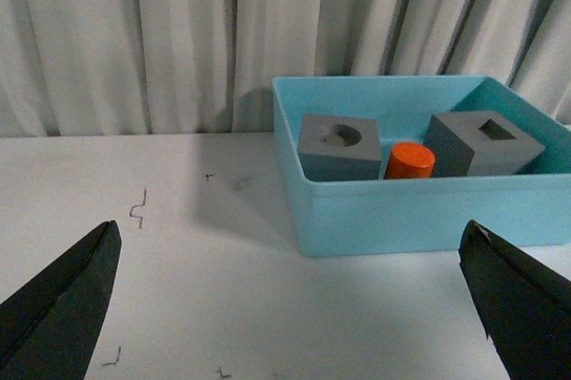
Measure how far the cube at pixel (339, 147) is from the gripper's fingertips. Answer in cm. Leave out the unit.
36.2
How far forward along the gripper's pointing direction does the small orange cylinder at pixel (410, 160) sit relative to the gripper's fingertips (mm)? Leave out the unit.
291
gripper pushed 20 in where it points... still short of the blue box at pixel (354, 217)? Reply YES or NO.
NO
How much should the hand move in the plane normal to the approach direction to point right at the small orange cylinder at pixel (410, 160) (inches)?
right 6.6, down 6.7
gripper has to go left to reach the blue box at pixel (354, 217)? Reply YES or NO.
NO
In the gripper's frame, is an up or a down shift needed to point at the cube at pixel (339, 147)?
down
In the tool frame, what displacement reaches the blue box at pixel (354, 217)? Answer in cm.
right 9.5, down 19.1, forward 22.3
